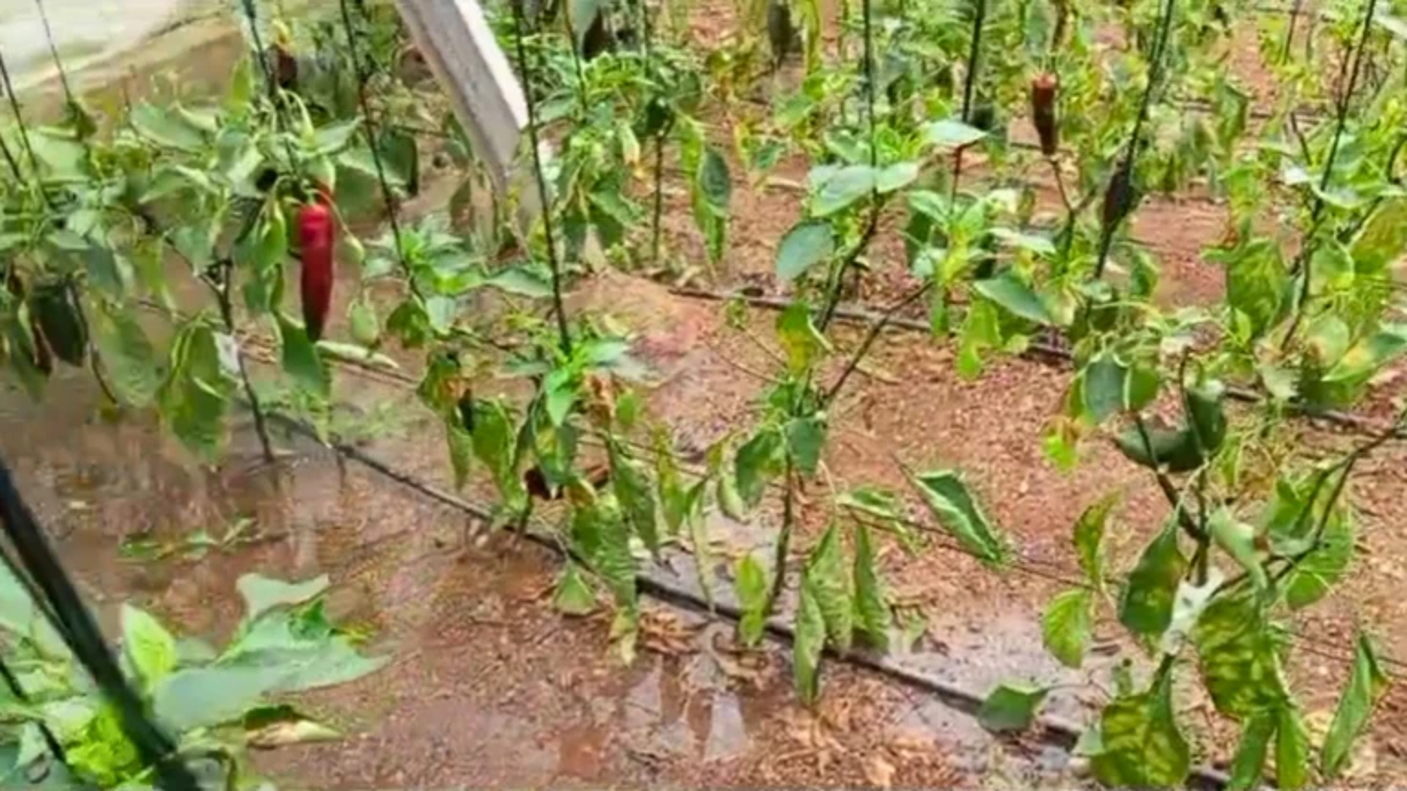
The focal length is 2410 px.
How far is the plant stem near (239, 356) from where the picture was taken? 2.68 m
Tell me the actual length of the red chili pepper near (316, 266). 0.13 m
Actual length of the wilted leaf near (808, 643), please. 0.12 m
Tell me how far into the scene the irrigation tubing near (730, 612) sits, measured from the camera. 2.50 m
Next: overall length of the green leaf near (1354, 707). 0.11 m
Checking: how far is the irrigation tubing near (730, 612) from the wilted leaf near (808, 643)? 0.27 m
